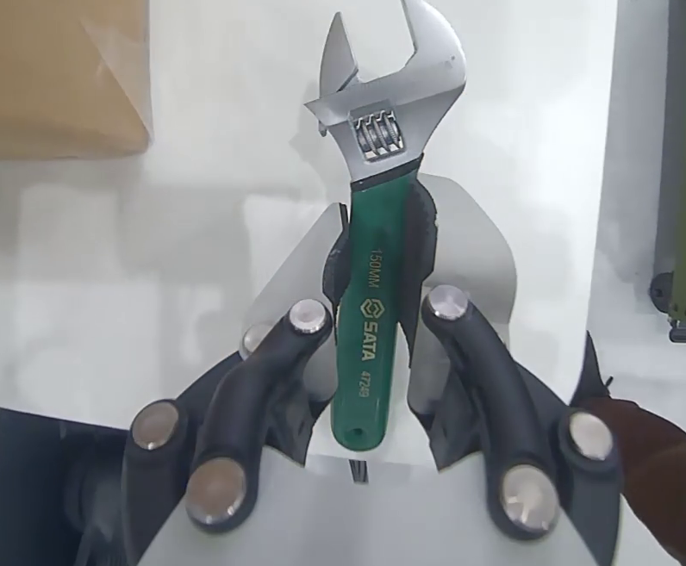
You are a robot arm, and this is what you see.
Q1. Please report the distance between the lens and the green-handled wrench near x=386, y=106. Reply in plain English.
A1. From where the picture was taken, the green-handled wrench near x=386, y=106 is about 9.8cm away.

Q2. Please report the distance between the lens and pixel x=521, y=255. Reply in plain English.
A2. The camera is separated from pixel x=521, y=255 by 15.1cm.

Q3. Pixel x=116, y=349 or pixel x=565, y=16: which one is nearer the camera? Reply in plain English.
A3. The nearer to the camera, of pixel x=116, y=349 and pixel x=565, y=16, is pixel x=565, y=16.

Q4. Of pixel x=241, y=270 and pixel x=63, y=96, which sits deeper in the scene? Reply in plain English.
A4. Of pixel x=241, y=270 and pixel x=63, y=96, the more distant from the viewpoint is pixel x=241, y=270.

